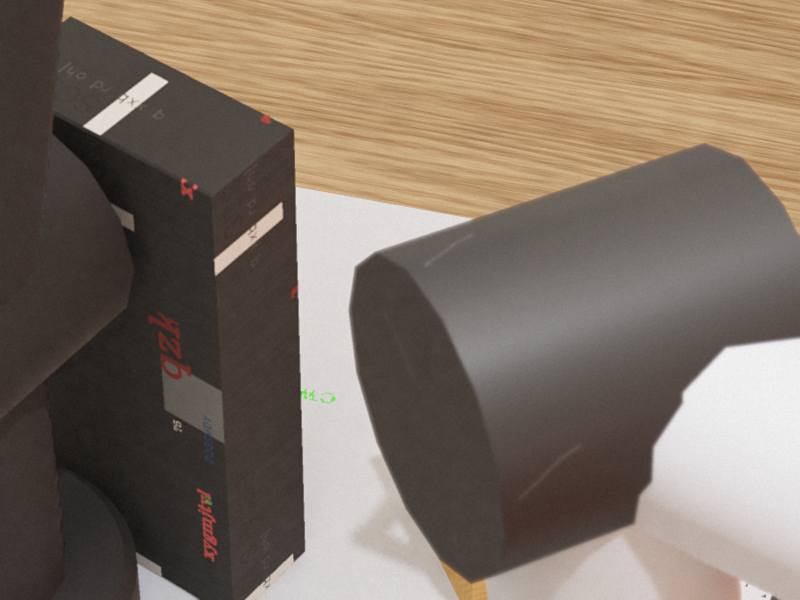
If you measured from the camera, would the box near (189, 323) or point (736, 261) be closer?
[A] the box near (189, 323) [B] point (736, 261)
[B] point (736, 261)
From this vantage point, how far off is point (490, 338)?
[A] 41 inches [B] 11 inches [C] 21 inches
[C] 21 inches
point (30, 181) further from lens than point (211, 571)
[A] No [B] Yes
[A] No
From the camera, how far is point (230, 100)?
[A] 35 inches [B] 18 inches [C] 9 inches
[A] 35 inches
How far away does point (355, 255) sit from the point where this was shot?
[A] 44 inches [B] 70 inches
[A] 44 inches
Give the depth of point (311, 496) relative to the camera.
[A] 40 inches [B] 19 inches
[A] 40 inches
